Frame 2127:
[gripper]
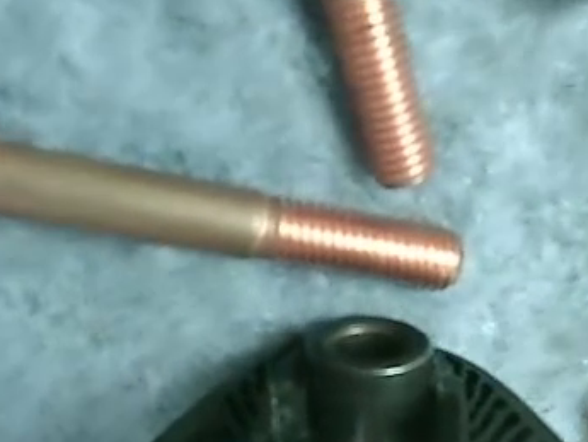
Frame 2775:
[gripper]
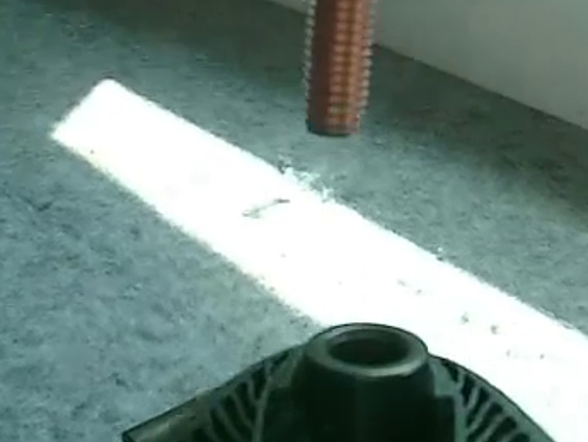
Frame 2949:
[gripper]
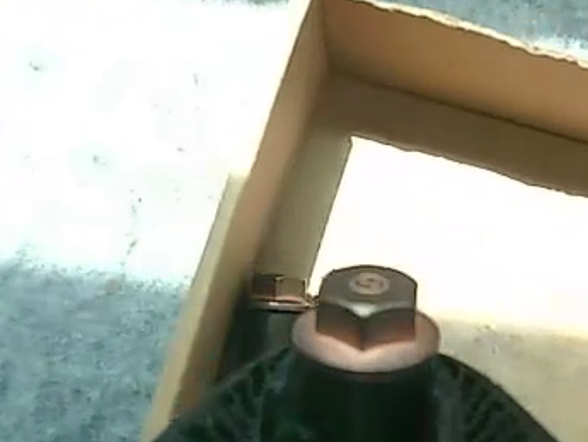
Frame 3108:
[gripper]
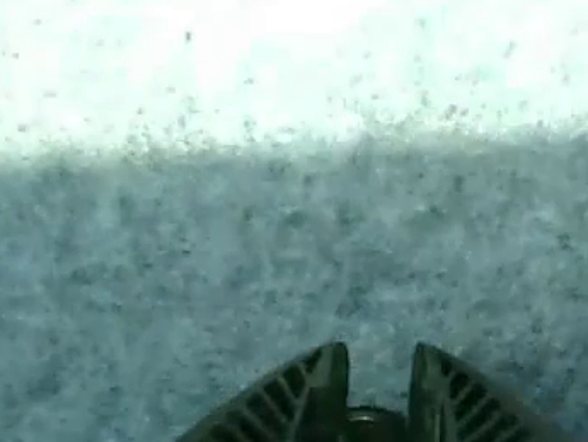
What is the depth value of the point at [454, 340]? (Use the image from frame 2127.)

119mm

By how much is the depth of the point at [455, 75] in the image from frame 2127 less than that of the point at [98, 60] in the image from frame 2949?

129mm

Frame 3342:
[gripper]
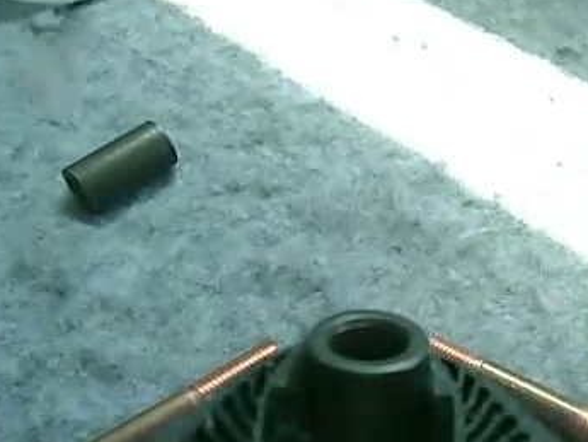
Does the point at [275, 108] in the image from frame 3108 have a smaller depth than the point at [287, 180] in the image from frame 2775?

yes

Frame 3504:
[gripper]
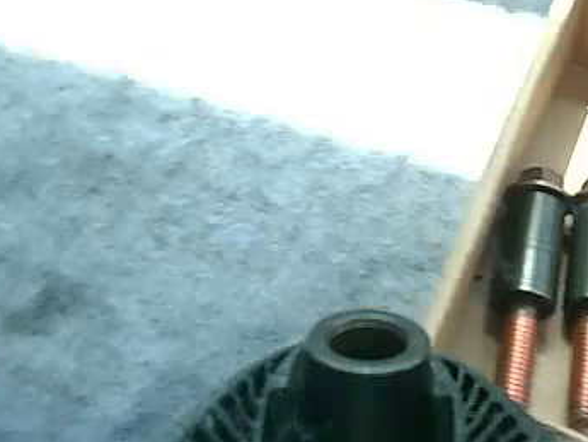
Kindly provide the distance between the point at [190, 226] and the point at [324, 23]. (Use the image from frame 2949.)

68mm

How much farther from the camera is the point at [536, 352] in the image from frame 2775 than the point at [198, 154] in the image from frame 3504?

57mm

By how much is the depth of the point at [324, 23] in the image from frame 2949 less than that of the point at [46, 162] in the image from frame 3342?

85mm

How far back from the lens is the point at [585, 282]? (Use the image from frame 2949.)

215mm

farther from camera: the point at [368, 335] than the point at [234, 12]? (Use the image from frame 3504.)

no

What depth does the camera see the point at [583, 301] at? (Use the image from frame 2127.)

117mm

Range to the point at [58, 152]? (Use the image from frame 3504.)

250mm

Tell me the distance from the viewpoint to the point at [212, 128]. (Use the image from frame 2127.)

109mm

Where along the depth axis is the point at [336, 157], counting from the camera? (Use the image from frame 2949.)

226mm

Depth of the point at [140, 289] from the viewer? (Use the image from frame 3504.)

224mm

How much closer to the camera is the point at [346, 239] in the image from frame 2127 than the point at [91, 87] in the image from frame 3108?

45mm

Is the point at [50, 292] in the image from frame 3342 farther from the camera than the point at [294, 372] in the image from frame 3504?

yes

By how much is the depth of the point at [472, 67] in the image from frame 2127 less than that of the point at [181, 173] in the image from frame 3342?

177mm

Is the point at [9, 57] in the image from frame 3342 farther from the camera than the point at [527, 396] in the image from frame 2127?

yes

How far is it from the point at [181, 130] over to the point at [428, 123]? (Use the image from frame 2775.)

148mm

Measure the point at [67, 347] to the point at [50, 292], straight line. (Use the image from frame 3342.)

21mm

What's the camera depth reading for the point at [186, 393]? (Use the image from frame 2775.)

285mm

